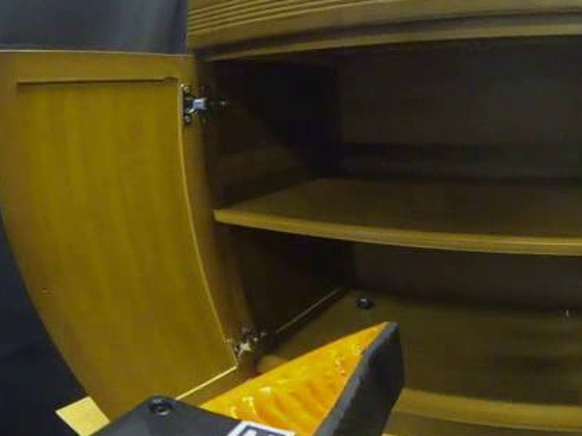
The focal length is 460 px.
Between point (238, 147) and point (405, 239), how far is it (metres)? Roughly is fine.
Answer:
0.31 metres.
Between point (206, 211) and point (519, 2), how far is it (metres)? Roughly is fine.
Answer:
0.47 metres.
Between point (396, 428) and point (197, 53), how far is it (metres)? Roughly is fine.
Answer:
0.66 metres.
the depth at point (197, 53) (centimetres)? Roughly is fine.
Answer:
54 centimetres.
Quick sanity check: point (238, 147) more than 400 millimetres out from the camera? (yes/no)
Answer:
Yes.
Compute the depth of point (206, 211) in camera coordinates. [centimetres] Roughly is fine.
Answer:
60 centimetres.
